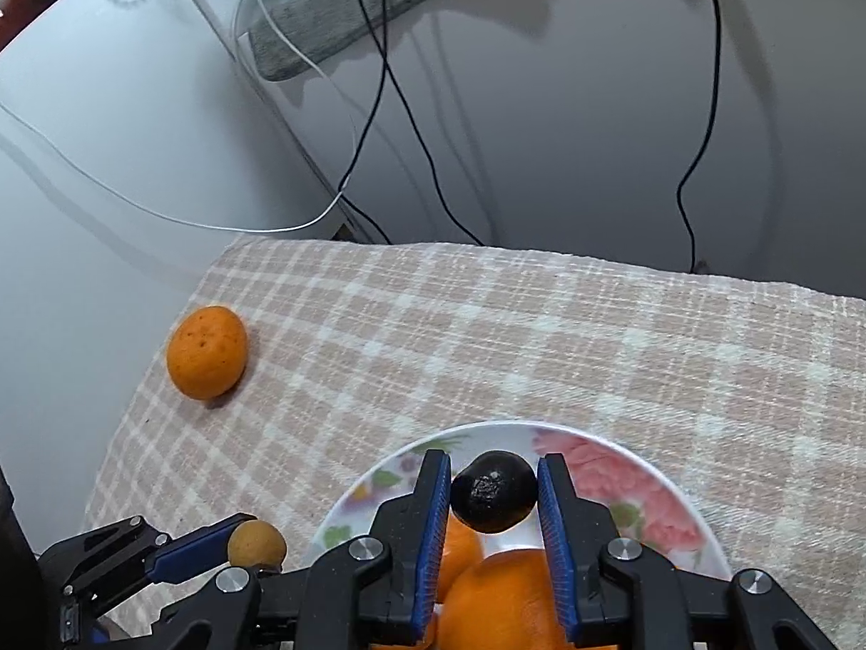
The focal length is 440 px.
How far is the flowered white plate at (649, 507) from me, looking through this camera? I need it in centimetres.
14.2cm.
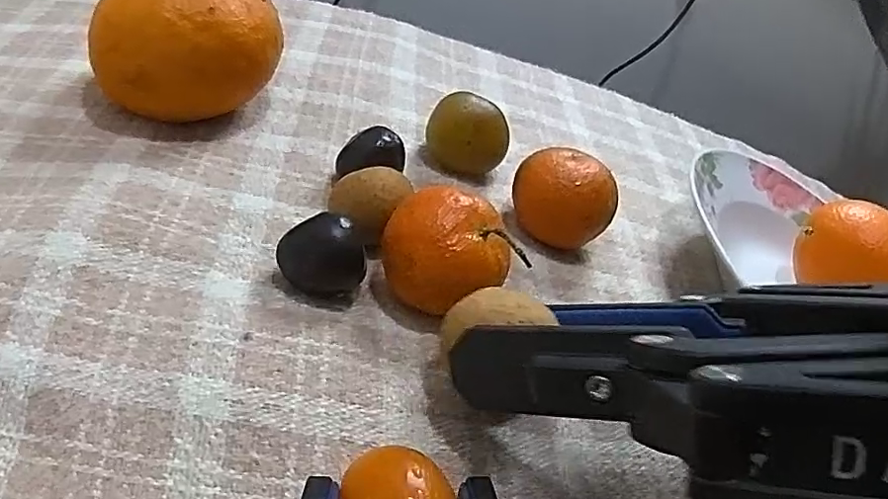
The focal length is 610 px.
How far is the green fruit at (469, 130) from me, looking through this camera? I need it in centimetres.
21.7cm.
